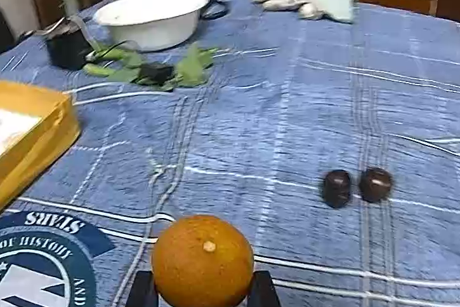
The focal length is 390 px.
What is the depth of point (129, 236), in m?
0.259
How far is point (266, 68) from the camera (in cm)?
41.2
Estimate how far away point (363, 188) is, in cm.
25.9
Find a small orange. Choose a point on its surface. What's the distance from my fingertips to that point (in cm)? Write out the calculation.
Where the fingertips would meet: at (202, 294), depth ≈ 12.9 cm
Small orange: at (202, 260), depth ≈ 10.8 cm
Forward = object depth - fingertip depth = 10.8 - 12.9 = -2.1 cm
Right of the fingertips ≈ 0.0 cm
Down from the fingertips ≈ -1.6 cm
Total distance = √(forward² + right² + down²) = √((-2.1)² + 0.0² + (-1.6)²) = 2.6 cm
